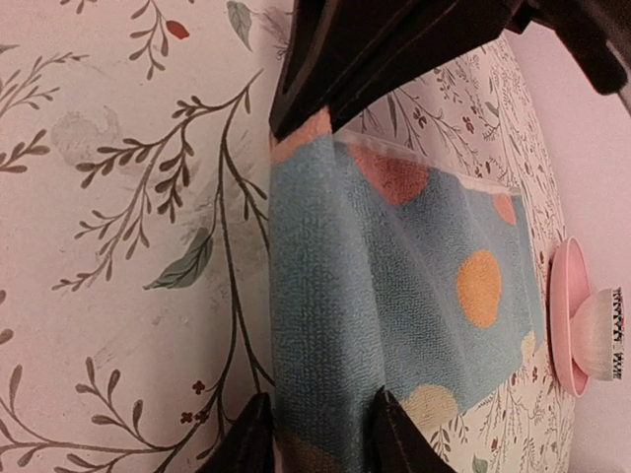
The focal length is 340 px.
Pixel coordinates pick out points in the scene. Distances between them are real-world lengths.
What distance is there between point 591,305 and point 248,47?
0.44 meters

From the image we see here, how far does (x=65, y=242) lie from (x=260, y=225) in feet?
0.21

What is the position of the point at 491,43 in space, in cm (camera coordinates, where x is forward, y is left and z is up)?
(40.4, -26.3, 28.7)

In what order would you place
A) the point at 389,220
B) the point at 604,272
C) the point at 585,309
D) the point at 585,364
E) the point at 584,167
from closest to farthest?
the point at 389,220
the point at 585,364
the point at 585,309
the point at 604,272
the point at 584,167

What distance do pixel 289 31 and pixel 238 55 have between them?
39 mm

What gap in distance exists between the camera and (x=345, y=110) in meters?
0.10

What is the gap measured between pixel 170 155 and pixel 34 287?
5.9 centimetres

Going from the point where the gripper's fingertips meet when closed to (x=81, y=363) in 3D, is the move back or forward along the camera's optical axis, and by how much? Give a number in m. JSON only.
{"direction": "back", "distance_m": 0.022}

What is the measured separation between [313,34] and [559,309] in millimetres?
329

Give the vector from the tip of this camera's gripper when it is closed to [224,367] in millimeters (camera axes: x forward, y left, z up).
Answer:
(4, 30, 11)

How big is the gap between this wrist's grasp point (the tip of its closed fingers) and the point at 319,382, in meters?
0.02

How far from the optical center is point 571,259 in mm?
352

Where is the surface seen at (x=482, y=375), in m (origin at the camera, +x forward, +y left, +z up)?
(0.174, -0.100, -0.086)

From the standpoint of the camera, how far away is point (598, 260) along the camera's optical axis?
39.0 centimetres

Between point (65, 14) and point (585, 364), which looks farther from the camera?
point (585, 364)

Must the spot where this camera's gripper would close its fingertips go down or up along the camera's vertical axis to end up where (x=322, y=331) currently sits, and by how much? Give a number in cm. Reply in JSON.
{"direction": "up", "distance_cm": 2.6}

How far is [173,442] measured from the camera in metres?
0.08

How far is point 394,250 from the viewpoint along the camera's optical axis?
140 millimetres

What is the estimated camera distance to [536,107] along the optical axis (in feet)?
1.62

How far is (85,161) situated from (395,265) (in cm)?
12.2

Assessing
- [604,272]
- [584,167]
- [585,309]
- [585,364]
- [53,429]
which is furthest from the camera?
[584,167]

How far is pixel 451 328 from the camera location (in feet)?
0.51

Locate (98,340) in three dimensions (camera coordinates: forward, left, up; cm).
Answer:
(7.6, 6.0, -2.9)

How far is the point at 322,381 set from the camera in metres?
0.08

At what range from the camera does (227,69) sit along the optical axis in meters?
0.12
